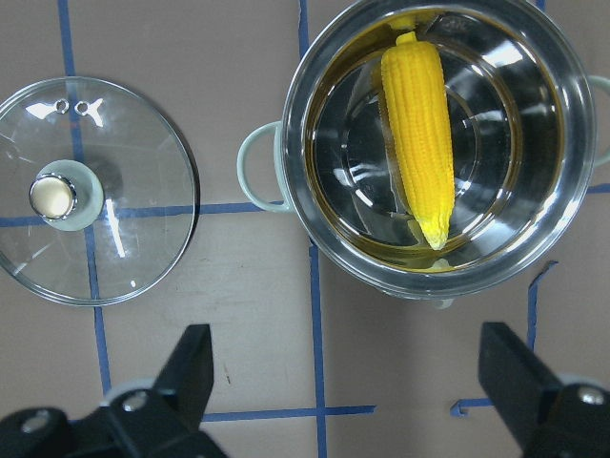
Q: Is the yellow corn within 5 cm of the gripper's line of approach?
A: No
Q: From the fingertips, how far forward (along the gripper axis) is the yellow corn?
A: 23.3 cm
